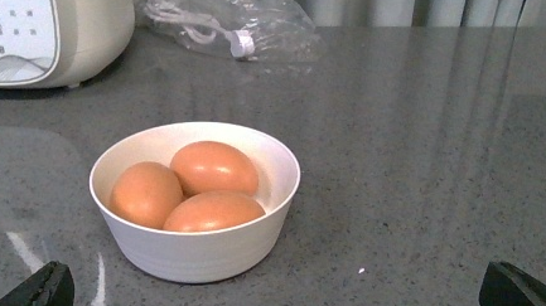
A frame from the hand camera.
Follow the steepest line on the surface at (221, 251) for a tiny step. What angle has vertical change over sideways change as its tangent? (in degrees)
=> 75
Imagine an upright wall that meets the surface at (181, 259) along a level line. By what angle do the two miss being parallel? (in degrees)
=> 17
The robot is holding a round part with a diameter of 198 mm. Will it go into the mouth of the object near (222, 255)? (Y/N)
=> N
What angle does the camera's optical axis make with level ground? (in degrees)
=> 29
